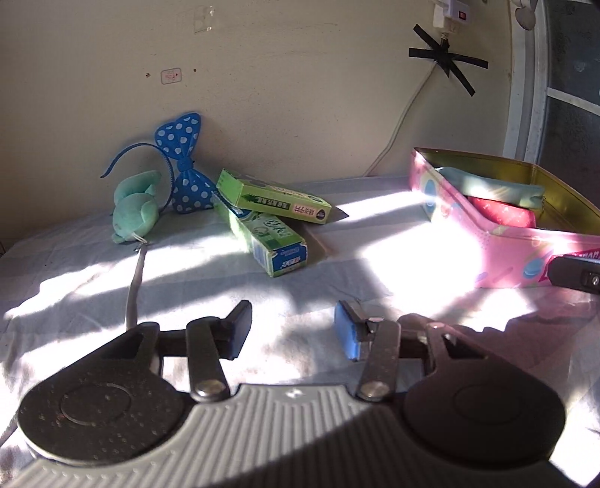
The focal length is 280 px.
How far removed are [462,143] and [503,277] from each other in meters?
0.437

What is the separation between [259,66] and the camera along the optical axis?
380mm

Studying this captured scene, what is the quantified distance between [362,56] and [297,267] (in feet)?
1.262

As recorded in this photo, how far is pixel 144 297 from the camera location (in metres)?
0.250

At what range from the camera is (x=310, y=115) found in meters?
0.443

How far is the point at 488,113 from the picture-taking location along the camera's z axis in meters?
0.494

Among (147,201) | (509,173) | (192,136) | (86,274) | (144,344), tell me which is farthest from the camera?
(509,173)

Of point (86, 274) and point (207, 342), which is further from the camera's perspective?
point (86, 274)

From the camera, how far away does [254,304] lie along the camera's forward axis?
0.242 m

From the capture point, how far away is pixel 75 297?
0.247 meters

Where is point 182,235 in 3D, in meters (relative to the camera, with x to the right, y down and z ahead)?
(-0.147, -0.009, 0.355)

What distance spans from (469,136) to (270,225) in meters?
0.538

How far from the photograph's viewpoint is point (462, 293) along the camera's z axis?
233 millimetres

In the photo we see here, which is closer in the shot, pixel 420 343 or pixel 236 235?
pixel 420 343

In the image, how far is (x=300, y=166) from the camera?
1.612 ft

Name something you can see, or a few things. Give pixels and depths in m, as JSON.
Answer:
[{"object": "grey strap", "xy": [135, 285], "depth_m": 0.265}, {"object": "blue polka-dot bow headband", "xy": [184, 165], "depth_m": 0.401}, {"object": "teal plush toy", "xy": [133, 208], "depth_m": 0.322}]

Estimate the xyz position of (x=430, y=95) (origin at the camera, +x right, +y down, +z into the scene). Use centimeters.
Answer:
(27.7, -29.3, 45.4)

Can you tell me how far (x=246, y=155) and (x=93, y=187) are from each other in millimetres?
295
